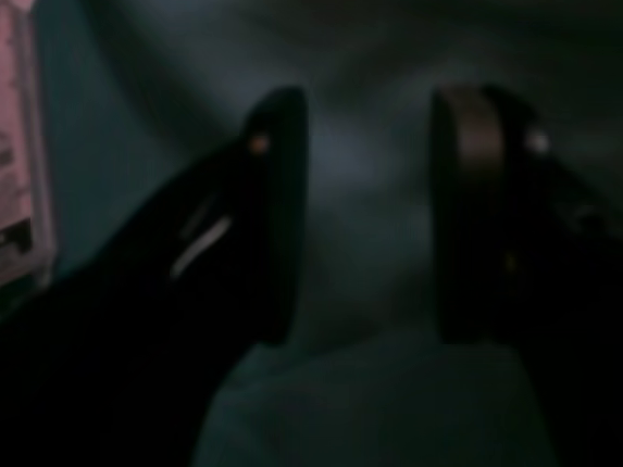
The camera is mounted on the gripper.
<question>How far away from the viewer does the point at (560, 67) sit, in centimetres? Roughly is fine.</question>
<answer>19 centimetres</answer>
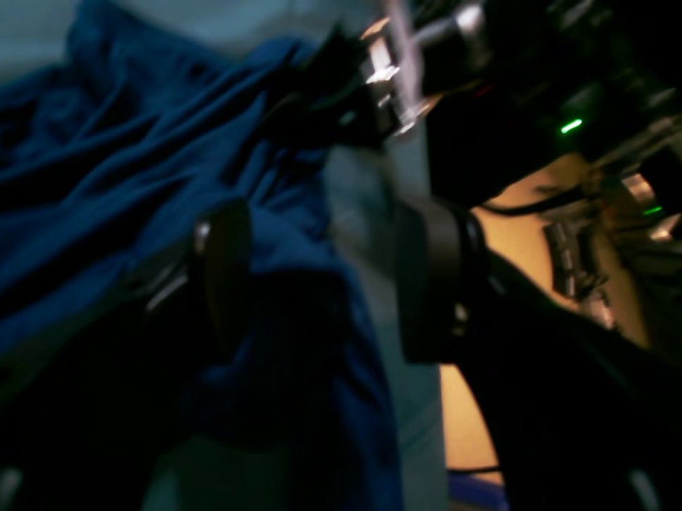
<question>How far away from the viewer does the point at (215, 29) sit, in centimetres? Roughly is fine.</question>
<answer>33 centimetres</answer>
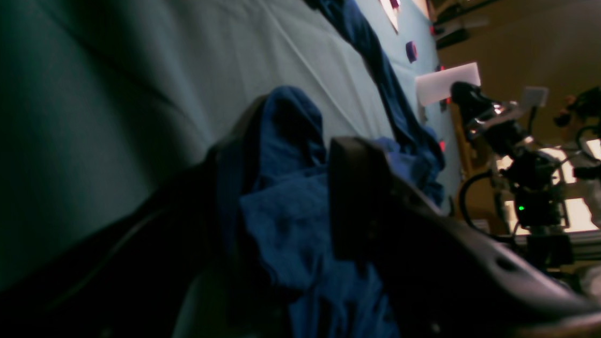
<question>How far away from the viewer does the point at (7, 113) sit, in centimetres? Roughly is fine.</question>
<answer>11 centimetres</answer>
